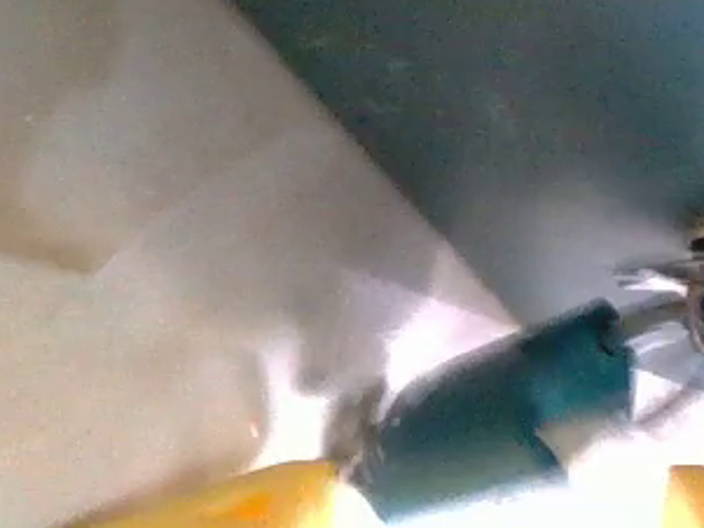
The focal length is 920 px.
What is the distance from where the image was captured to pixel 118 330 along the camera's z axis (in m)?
0.081

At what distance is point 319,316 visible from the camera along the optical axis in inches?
4.26

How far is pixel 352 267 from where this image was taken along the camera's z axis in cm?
11.1

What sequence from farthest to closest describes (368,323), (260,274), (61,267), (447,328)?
(447,328) → (368,323) → (260,274) → (61,267)

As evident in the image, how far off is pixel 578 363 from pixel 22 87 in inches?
2.28

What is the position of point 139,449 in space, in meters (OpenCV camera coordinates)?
(-0.019, 0.017, 0.089)

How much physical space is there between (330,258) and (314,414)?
0.067 ft

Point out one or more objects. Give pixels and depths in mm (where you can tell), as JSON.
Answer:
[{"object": "padlock", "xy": [487, 414], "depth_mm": 99}, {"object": "silvery shackle", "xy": [702, 318]}]

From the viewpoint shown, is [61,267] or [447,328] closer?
[61,267]

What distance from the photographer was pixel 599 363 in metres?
0.093

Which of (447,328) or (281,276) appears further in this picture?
(447,328)

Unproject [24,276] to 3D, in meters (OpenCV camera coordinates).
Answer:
(-0.024, 0.001, 0.072)

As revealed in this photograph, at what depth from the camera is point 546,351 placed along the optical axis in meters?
0.096

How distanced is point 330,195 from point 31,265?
0.038 m

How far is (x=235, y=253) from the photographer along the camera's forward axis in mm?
91

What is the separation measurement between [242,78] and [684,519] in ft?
0.185

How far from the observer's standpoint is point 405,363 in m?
0.131

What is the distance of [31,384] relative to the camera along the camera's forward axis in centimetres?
7.6
